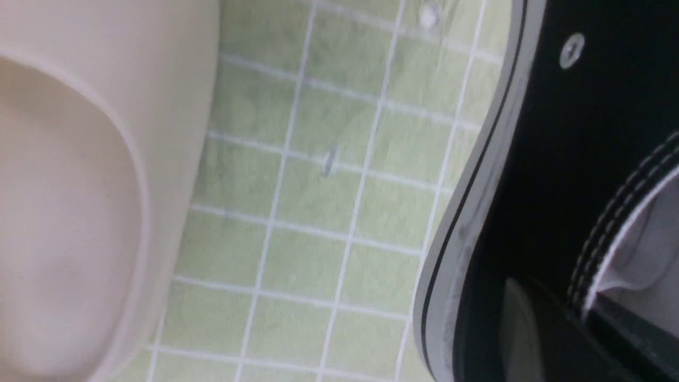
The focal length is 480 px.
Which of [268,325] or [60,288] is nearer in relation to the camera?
[60,288]

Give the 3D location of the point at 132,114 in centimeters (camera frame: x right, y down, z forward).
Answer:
(-8.1, -3.2, 19.0)

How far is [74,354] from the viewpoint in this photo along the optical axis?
243mm

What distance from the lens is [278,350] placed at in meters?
0.286

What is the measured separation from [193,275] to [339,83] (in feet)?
0.449

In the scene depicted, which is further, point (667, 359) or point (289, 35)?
point (289, 35)

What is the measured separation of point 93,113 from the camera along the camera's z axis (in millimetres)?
233

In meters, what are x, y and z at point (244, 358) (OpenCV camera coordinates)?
(-0.056, 0.096, 0.283)

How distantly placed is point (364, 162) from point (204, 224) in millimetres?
98

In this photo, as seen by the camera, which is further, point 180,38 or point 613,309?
point 180,38

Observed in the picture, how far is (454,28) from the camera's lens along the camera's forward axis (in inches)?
11.04

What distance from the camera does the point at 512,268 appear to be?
0.110 metres

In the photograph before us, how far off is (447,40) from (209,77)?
13.7 cm

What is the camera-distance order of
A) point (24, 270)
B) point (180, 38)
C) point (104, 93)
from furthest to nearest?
point (24, 270), point (180, 38), point (104, 93)

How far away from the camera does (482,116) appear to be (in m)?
0.292

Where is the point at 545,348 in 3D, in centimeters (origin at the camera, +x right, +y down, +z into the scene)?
(3.6, 2.7, 8.4)

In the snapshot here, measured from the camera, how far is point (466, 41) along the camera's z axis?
0.928 ft

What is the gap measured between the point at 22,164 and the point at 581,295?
0.783ft

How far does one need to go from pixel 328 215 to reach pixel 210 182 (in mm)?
69

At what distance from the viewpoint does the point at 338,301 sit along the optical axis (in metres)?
0.289

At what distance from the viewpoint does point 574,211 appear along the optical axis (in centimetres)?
9.9

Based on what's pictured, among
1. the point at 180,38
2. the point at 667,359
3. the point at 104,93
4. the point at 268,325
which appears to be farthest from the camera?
the point at 268,325

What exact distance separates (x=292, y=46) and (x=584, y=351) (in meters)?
0.223
